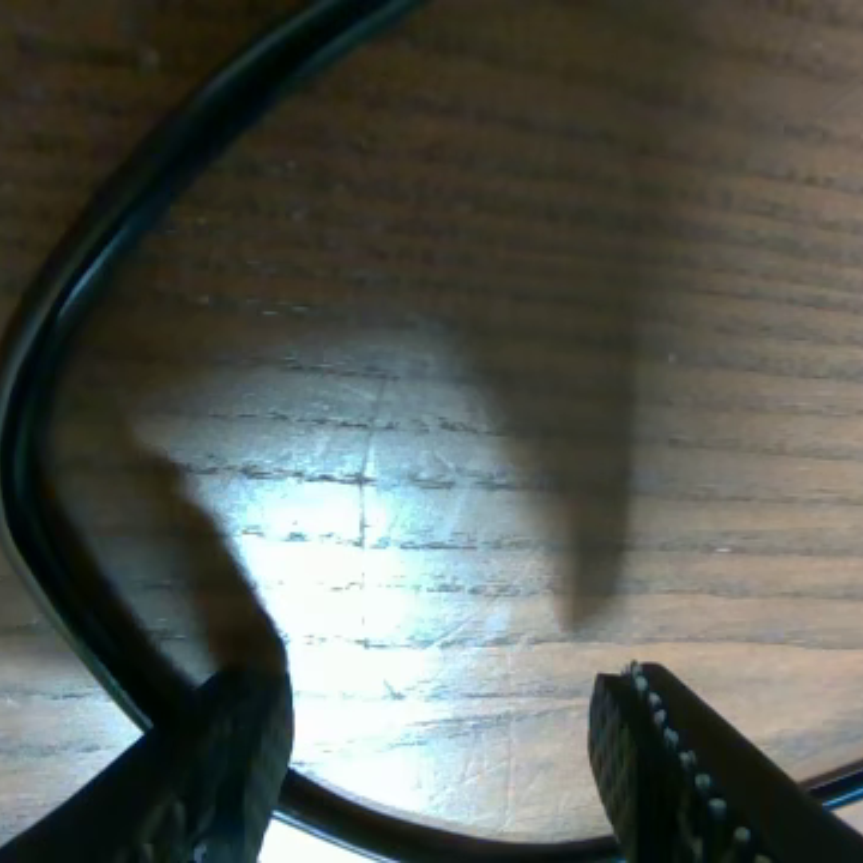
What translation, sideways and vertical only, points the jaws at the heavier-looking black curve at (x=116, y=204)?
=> 0.025 m left and 0.061 m up, roughly.
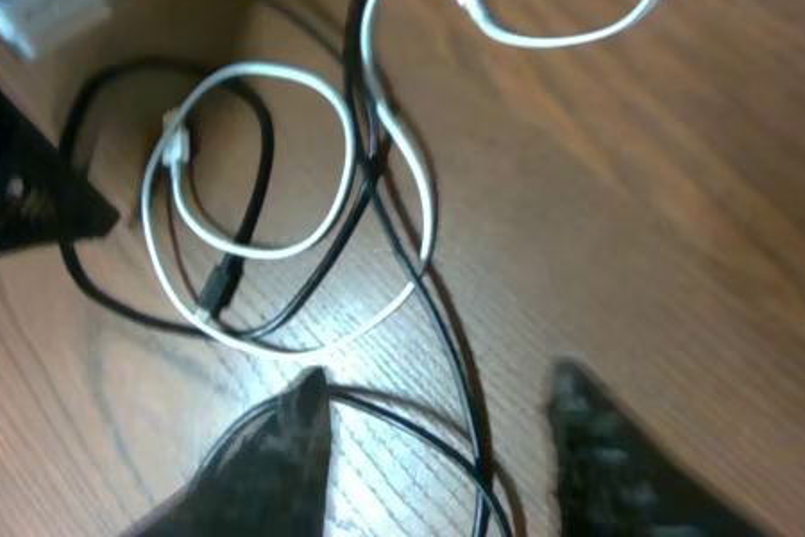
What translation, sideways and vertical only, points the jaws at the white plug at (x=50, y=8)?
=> 0.143 m left and 0.051 m up, roughly.
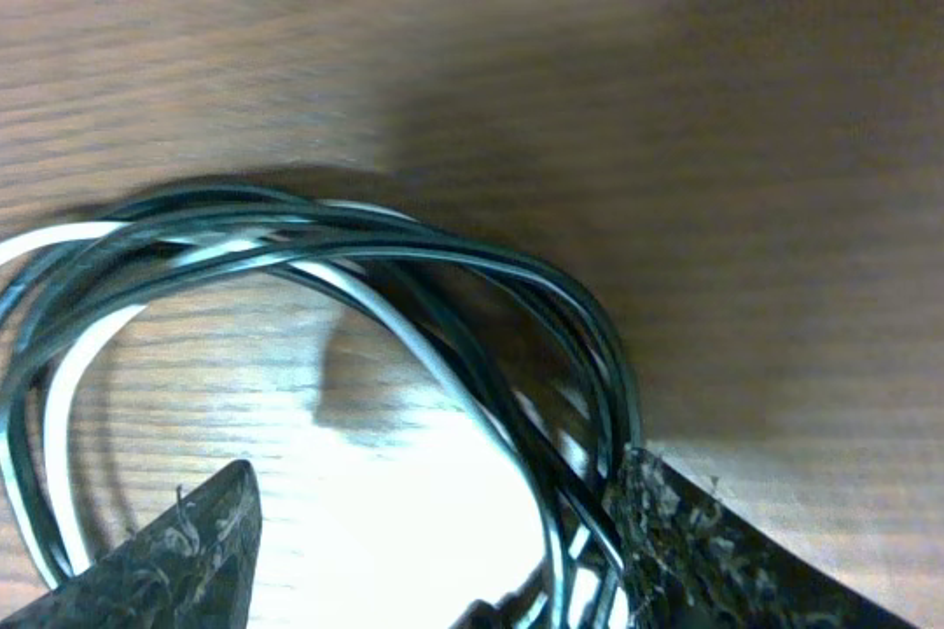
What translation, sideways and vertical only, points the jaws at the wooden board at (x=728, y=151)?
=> 0.050 m right and 0.057 m up, roughly.
